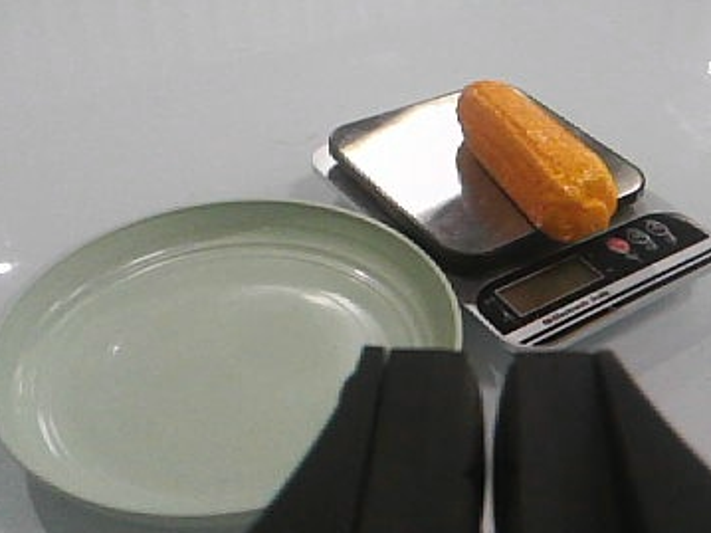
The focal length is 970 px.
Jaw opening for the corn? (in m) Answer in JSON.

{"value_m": 0.047}

